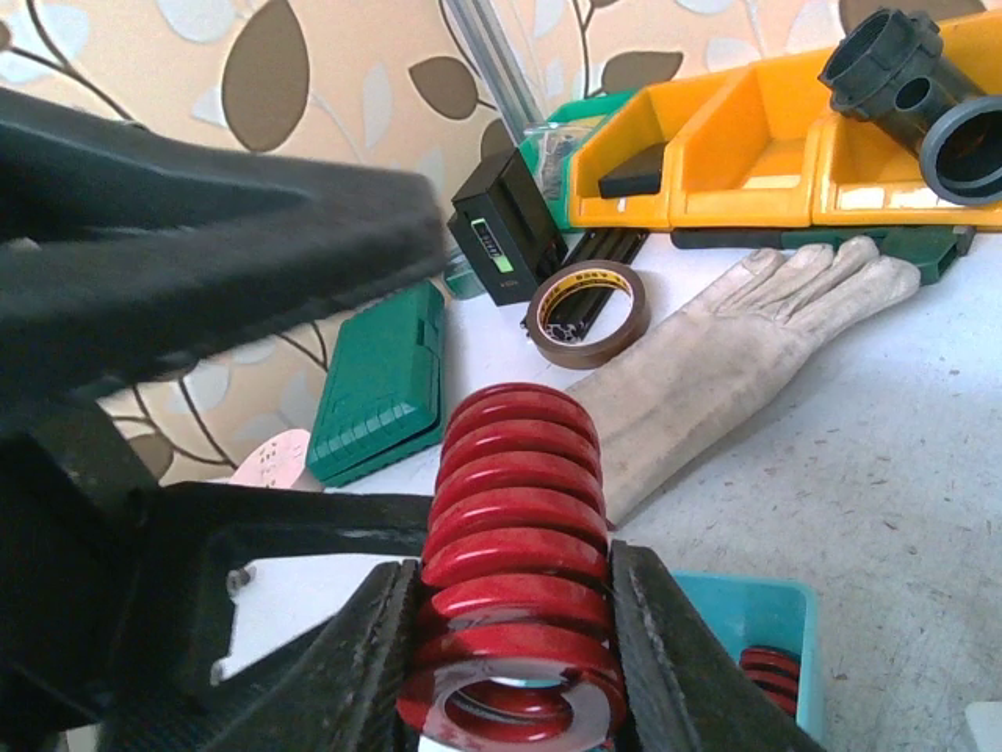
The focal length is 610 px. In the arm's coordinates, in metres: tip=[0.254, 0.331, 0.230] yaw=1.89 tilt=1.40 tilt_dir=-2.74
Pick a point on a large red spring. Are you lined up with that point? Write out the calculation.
Large red spring: pixel (517, 669)
Going straight down, the gripper lands at: (502, 583)
Error right in the picture ≈ 0.006 m
Error up in the picture ≈ -0.019 m
Picture right, in the arm's axes = (cos(yaw), sin(yaw)) = (cos(1.89), sin(1.89)) = (-0.314, 0.949)
Picture up, in the arm's axes = (-sin(yaw), cos(yaw)) = (-0.949, -0.314)
Move = error right * picture right + error up * picture up = 0.006 * (-0.314, 0.949) + (-0.019) * (-0.949, -0.314) = (0.016, 0.012) m
New position = tip + move = (0.254, 0.331) + (0.016, 0.012) = (0.270, 0.343) m
Length of the move = sqrt(0.016^2 + 0.012^2) = 0.02000 m
Lined up (within 0.02 m)? 0.02000 >= 0.02, so no
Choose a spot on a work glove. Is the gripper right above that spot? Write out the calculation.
Work glove: pixel (722, 356)
Going straight down, the gripper lands at: (502, 583)
Error right in the picture ≈ 0.059 m
Error up in the picture ≈ 0.259 m
Picture right, in the arm's axes = (cos(yaw), sin(yaw)) = (cos(1.89), sin(1.89)) = (-0.314, 0.949)
Picture up, in the arm's axes = (-sin(yaw), cos(yaw)) = (-0.949, -0.314)
Move = error right * picture right + error up * picture up = 0.059 * (-0.314, 0.949) + 0.259 * (-0.949, -0.314) = (-0.264, -0.025) m
New position = tip + move = (0.254, 0.331) + (-0.264, -0.025) = (-0.010, 0.306) m
Length of the move = sqrt((-0.264)^2 + (-0.025)^2) = 0.265 m
Lined up (within 0.02 m)? 0.265 >= 0.02, so no
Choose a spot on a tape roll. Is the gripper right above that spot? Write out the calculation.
Tape roll: pixel (583, 274)
Going straight down, the gripper lands at: (502, 583)
Error right in the picture ≈ -0.016 m, after correcting for the viewing angle (in raw pixels, the point is right of the landing spot)
Error up in the picture ≈ 0.408 m
Picture right, in the arm's axes = (cos(yaw), sin(yaw)) = (cos(1.89), sin(1.89)) = (-0.314, 0.949)
Picture up, in the arm's axes = (-sin(yaw), cos(yaw)) = (-0.949, -0.314)
Move = error right * picture right + error up * picture up = -0.016 * (-0.314, 0.949) + 0.408 * (-0.949, -0.314) = (-0.382, -0.143) m
New position = tip + move = (0.254, 0.331) + (-0.382, -0.143) = (-0.128, 0.188) m
Length of the move = sqrt((-0.382)^2 + (-0.143)^2) = 0.408 m
Lined up (within 0.02 m)? 0.408 >= 0.02, so no
